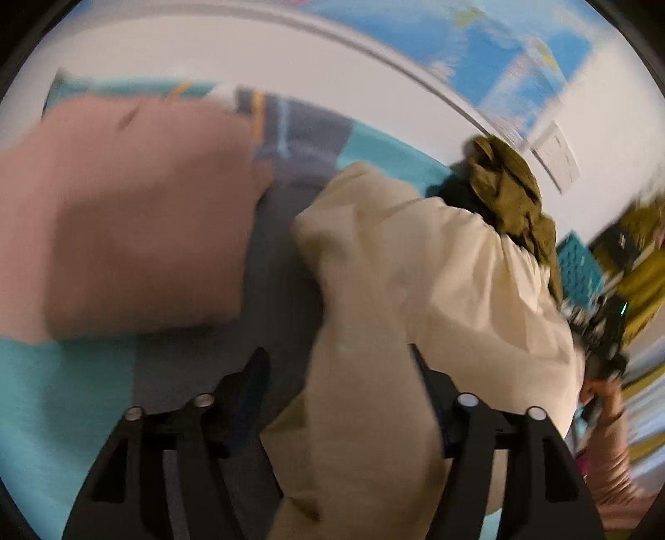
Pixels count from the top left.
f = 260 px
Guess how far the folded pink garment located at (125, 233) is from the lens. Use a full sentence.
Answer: The folded pink garment located at (125, 233) has a depth from the camera of 8.1 centimeters.
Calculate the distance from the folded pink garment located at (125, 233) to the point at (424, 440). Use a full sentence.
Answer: The point at (424, 440) lies at a distance from the folded pink garment located at (125, 233) of about 13.7 centimeters.
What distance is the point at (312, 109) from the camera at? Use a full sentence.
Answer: Relative to the camera, the point at (312, 109) sits at a depth of 24.6 centimeters.
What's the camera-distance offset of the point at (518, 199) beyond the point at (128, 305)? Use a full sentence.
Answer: With the point at (128, 305) set to zero depth, the point at (518, 199) sits at 21.3 centimeters.
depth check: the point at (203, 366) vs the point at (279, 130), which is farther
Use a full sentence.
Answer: Out of the point at (203, 366) and the point at (279, 130), the one further from the camera is the point at (279, 130).
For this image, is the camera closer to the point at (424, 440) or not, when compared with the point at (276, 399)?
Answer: yes
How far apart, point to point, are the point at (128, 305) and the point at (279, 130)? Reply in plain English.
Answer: Straight-line distance, the point at (128, 305) to the point at (279, 130): 25.2 centimeters.
